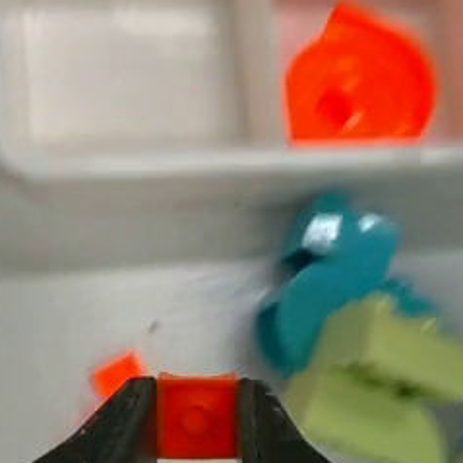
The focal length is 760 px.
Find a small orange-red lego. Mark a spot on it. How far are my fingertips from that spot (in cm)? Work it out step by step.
Where the fingertips would meet: pixel (209, 396), depth ≈ 14.9 cm
Small orange-red lego: pixel (198, 409), depth ≈ 13.7 cm
Forward = object depth - fingertip depth = 13.7 - 14.9 = -1.2 cm
Right of the fingertips ≈ -0.1 cm
Down from the fingertips ≈ 0.1 cm
Total distance = √(forward² + right² + down²) = √((-1.2)² + (-0.1)² + 0.1²) = 1.2 cm
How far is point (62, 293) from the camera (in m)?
0.268
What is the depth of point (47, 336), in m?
0.265
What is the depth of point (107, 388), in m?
0.266
